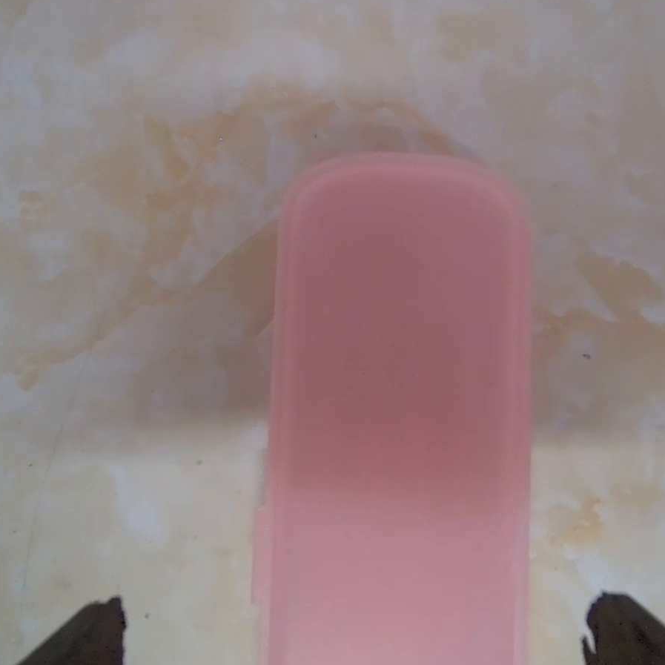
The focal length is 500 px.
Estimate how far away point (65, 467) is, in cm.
16.0
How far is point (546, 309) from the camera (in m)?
0.165
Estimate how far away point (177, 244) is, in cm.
16.4
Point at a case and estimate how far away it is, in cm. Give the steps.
Position in the image: (397, 420)
Edge pixels: (265, 480), (529, 487)
Size in pixels = sqrt((529 - 265)^2 + (487 - 480)^2) = 264 px
Real size: about 8.5 cm
Distance = focal length * real size / size in pixels = 500 * 8.5 / 264 = 16.1 cm
